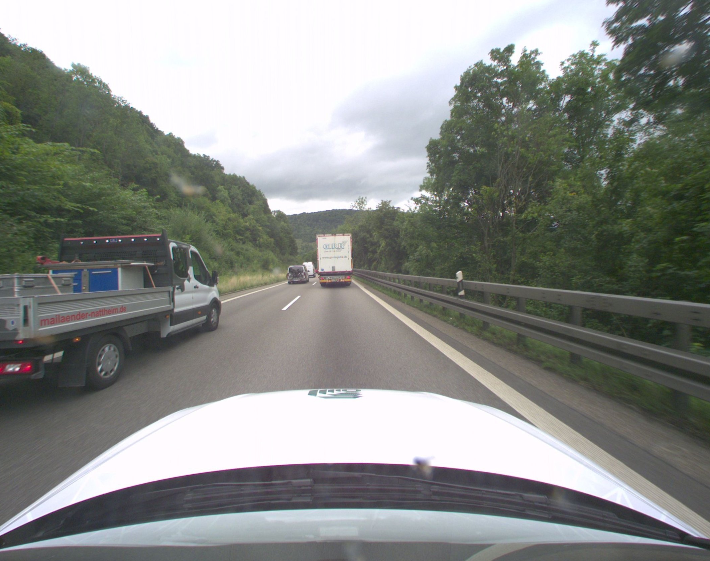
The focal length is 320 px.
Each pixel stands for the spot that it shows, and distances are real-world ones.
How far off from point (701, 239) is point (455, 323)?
4921 mm

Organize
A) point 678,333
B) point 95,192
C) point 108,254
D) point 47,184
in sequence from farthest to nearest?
point 95,192
point 47,184
point 108,254
point 678,333

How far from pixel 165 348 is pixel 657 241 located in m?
12.7

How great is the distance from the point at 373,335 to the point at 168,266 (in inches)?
172

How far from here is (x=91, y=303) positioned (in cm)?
388

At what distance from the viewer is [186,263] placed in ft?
22.0

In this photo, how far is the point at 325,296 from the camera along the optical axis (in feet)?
55.0

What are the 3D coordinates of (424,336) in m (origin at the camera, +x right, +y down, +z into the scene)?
(1.45, 1.17, 7.12)

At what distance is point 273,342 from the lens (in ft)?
21.5

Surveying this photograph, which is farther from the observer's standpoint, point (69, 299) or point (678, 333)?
point (69, 299)

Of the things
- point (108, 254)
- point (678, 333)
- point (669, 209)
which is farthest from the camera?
point (669, 209)

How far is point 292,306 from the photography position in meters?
12.4

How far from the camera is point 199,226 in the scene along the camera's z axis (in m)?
31.4

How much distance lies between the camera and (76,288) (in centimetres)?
413

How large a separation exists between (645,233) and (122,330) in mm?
14568

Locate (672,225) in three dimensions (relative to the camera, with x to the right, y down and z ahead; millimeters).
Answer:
(8268, -1435, 9145)

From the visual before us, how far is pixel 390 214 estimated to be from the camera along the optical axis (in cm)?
4485

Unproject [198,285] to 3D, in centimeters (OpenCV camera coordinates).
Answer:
(-347, 10, 689)

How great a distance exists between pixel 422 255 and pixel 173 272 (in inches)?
1021

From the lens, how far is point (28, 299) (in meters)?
3.95

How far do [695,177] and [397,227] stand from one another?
110 feet

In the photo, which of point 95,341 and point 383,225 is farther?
point 383,225

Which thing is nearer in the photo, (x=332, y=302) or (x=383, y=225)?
(x=332, y=302)
